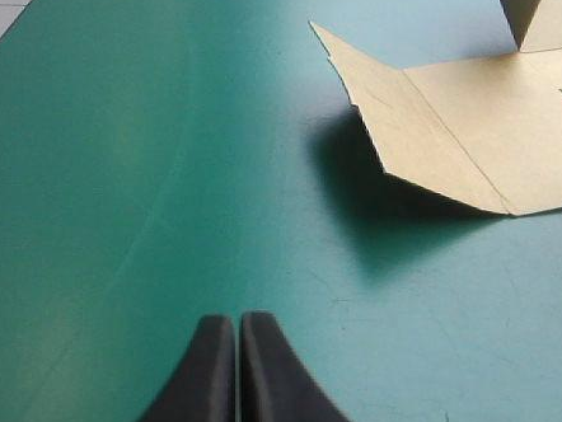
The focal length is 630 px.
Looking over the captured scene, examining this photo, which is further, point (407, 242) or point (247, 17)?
point (247, 17)

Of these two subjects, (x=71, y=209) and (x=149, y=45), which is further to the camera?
(x=149, y=45)

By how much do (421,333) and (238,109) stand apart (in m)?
0.224

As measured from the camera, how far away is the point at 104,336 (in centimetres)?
31.3

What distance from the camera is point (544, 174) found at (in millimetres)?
413

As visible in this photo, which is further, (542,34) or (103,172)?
(542,34)

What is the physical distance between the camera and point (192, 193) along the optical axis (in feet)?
1.295

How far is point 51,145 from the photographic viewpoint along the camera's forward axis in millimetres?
431

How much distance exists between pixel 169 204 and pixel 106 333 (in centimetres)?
10.0

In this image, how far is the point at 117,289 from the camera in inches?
13.24

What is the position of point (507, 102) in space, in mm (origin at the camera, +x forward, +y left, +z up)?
(475, -164, 80)

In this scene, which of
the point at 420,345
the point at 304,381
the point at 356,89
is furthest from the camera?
the point at 356,89

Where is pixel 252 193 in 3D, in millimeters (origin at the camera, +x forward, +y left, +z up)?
(395, 18, 11)

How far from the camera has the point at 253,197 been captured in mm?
393

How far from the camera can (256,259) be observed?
1.162 feet

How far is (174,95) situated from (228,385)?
413mm

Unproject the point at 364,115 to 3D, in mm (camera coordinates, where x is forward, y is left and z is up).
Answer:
(369, -48, 56)

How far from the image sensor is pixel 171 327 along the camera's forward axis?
31.8cm

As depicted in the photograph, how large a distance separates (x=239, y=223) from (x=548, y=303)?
6.68 inches

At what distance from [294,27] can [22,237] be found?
0.318m

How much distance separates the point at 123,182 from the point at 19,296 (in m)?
0.104

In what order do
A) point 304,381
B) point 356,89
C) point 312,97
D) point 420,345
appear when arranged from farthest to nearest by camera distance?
point 312,97, point 356,89, point 420,345, point 304,381

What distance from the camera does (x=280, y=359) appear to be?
0.319 feet
